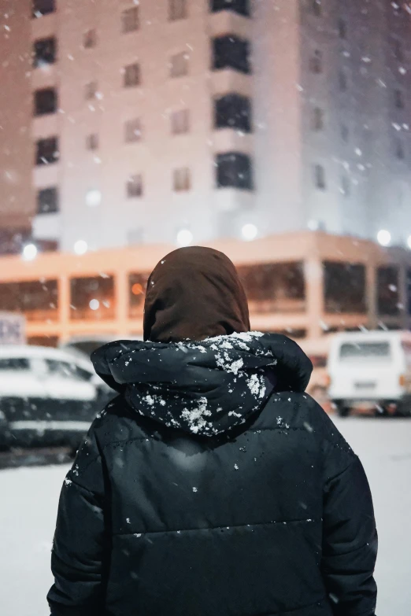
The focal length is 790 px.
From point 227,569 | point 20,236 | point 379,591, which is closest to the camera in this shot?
point 227,569

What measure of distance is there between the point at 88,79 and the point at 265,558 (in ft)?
152

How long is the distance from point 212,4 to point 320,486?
4115 centimetres

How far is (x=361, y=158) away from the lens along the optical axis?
44.6 meters

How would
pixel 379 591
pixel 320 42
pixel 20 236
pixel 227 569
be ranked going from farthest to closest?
1. pixel 20 236
2. pixel 320 42
3. pixel 379 591
4. pixel 227 569

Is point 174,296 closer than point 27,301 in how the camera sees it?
Yes

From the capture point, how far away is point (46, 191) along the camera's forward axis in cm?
4703

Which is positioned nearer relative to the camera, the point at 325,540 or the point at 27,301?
the point at 325,540

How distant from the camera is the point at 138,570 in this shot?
1790 millimetres

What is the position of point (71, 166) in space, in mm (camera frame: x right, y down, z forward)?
(-7738, -8169, 45594)

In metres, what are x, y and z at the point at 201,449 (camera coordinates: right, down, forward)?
(-0.01, 0.33, 1.84)

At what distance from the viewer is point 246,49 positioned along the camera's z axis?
40.4 m

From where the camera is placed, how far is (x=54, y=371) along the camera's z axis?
437 inches

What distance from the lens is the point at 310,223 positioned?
39344mm

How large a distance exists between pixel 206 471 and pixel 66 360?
384 inches

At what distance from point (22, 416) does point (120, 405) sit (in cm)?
899

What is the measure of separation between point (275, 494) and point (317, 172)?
3910 centimetres

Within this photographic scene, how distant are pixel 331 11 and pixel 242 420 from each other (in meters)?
43.5

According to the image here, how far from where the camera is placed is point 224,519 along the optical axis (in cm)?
181

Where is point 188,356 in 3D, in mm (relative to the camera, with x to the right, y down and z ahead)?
(-38, 109, 1770)

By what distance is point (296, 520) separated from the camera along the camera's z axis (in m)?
1.86

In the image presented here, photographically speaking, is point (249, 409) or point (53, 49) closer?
point (249, 409)

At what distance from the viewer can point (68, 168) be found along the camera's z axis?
45.6m
